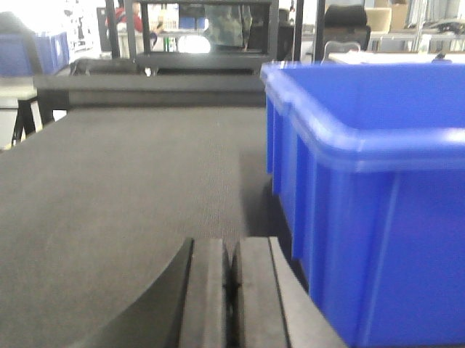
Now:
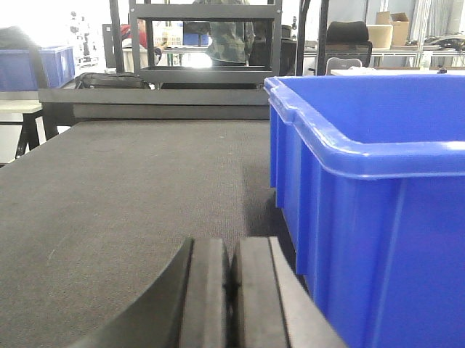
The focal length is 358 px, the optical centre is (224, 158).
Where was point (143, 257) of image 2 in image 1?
[141, 241]
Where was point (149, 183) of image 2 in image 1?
[146, 169]
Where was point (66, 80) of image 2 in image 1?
[61, 66]
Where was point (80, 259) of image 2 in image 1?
[78, 244]
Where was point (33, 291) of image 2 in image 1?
[32, 275]
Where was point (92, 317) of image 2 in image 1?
[91, 299]
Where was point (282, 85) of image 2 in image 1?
[279, 73]
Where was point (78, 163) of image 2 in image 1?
[75, 149]
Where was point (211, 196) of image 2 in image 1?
[208, 181]
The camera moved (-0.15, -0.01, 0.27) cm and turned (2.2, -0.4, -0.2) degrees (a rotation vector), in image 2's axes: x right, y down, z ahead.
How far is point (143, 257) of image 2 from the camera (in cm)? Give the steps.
In image 1: (141, 241)
Lens distortion: small
Corrected for the turn = (141, 241) rotated by (-2.2, 0.4, 0.2) degrees = (143, 255)
Shift in y = 255 - 257 = -2 px, too small to triangulate
Estimated depth ≈ 38.6 cm
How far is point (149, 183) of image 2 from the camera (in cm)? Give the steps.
In image 1: (146, 169)
Lens distortion: small
Corrected for the turn = (146, 169) rotated by (-2.2, 0.4, 0.2) degrees = (148, 182)
Shift in x = 148 - 149 = -1 px, too small to triangulate
Estimated depth ≈ 57.5 cm
